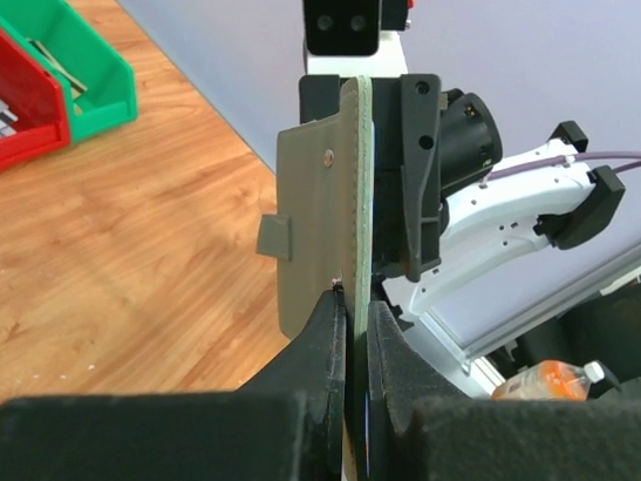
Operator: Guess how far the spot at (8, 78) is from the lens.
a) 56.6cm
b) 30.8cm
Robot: a)
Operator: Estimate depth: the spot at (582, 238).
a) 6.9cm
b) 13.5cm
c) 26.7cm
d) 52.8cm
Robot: d)
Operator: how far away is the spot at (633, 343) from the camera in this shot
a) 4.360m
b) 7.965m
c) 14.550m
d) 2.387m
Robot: d)
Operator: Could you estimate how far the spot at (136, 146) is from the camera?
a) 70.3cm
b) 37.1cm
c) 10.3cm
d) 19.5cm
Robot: a)
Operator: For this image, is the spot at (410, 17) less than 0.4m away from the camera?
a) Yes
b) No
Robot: b)
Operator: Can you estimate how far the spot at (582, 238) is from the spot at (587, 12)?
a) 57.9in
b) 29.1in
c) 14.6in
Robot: c)
